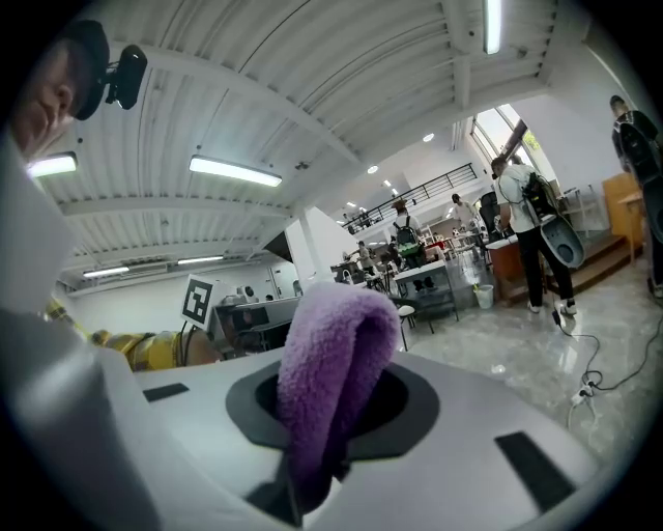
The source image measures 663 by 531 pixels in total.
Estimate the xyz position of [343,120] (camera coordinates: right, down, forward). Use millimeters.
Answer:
(104, -1713, 1453)

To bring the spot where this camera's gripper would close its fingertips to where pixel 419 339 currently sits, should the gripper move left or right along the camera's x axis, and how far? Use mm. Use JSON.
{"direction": "right", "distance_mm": 1042}

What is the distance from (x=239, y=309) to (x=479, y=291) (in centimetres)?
247.0

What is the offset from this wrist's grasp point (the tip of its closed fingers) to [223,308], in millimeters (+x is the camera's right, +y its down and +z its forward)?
(-131, 0, 60)

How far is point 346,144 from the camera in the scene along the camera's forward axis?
2101 millimetres

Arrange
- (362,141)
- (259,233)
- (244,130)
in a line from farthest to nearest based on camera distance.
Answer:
(259,233) → (362,141) → (244,130)

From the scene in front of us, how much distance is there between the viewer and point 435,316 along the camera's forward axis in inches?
80.04

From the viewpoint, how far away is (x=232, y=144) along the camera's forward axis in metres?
1.423

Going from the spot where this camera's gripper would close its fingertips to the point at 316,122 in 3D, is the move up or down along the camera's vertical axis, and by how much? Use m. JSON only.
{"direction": "up", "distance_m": 1.802}

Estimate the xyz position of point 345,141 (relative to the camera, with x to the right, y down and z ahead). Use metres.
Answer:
(0.167, -1.905, 2.023)

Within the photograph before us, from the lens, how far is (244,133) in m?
1.354

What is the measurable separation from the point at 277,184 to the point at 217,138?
99.9 cm

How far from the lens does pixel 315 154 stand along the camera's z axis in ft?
7.006

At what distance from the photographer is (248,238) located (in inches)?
168.44

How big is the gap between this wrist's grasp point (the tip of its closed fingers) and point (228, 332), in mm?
136

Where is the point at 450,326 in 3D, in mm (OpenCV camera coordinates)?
(1454, 758, 1638)

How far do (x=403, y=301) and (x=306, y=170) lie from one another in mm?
2545

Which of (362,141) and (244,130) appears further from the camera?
(362,141)

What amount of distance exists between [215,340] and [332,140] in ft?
7.865

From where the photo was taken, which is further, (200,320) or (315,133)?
(315,133)

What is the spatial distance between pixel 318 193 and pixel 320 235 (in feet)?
3.356

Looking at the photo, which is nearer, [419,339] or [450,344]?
[450,344]

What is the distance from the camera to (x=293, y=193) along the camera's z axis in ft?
9.878

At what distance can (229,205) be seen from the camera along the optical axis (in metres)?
2.420

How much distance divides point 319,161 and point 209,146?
164.7cm

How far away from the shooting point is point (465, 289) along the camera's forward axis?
182.7 cm

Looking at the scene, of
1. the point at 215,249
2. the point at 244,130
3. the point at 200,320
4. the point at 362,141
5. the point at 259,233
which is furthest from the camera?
the point at 259,233
